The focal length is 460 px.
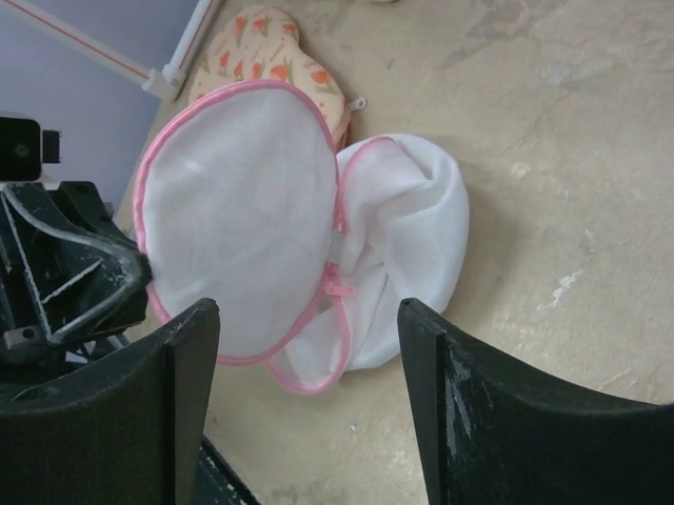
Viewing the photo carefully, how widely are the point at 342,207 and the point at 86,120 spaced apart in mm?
593

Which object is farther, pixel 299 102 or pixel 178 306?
pixel 299 102

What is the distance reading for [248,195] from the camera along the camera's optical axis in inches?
9.35

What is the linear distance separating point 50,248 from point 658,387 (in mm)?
321

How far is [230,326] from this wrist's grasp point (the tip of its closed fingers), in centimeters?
10.9

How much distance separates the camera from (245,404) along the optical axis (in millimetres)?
389

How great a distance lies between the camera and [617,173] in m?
0.247

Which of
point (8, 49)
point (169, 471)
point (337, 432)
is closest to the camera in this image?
point (169, 471)

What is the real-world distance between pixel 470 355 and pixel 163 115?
70.6 cm

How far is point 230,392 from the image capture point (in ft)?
1.342

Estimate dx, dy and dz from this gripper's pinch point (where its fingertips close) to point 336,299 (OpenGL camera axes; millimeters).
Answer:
(9, -13, -151)

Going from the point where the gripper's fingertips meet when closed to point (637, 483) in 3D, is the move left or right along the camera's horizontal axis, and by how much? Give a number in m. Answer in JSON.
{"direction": "right", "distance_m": 0.039}

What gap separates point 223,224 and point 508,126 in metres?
0.191

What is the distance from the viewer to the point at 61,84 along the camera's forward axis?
2.174 feet

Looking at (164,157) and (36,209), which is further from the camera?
(36,209)

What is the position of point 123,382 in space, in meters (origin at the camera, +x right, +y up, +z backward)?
(-0.037, -0.023, -0.077)

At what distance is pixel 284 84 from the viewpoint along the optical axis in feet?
0.808

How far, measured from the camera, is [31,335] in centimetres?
24.6

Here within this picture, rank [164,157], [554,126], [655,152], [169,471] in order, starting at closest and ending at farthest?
[169,471] < [164,157] < [655,152] < [554,126]

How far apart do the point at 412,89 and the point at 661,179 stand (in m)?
0.188

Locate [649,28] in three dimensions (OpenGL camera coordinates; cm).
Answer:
(16.9, 12.2, -25.7)

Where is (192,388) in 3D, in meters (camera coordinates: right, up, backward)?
(-0.036, -0.034, -0.111)

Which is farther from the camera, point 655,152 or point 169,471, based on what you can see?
point 655,152

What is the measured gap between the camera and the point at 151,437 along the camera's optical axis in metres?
0.083

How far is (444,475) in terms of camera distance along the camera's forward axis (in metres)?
0.099

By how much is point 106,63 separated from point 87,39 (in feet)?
0.116

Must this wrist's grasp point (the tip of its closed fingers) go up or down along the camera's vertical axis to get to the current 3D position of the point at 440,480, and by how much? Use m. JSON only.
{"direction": "down", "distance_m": 0.033}
